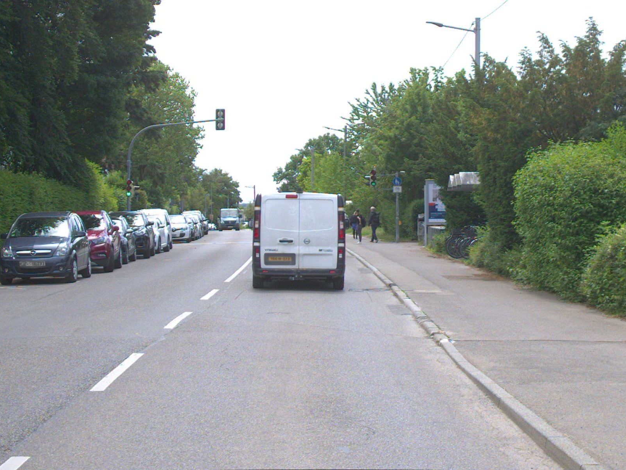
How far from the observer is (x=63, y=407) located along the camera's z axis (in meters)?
10.4

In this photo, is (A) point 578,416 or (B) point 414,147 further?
(B) point 414,147

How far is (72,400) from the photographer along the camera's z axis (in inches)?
428

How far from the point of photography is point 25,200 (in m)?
41.6

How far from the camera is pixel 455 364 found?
14021 mm

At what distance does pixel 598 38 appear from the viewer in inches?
1212

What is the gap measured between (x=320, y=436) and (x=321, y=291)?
677 inches

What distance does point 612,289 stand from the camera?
20858 mm

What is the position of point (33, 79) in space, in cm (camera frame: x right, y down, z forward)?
(-1033, -570, 4949)

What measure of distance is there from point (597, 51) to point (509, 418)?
21249 mm

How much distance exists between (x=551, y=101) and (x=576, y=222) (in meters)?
7.64

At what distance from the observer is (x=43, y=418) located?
32.2ft

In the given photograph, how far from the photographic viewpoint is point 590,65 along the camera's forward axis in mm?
30429

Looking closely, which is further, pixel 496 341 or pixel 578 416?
pixel 496 341

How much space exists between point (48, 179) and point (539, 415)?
39.1m

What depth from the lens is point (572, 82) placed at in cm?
3021

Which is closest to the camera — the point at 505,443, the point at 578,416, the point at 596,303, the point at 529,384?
the point at 505,443

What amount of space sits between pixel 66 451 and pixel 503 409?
3.72 meters

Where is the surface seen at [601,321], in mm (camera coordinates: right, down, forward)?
(4166, 1239, 19347)

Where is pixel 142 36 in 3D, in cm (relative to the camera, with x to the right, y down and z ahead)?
(-763, -878, 5987)

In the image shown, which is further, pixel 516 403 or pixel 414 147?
pixel 414 147

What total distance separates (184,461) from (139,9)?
4717cm

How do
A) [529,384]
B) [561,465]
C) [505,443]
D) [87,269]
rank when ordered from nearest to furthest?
[561,465] → [505,443] → [529,384] → [87,269]
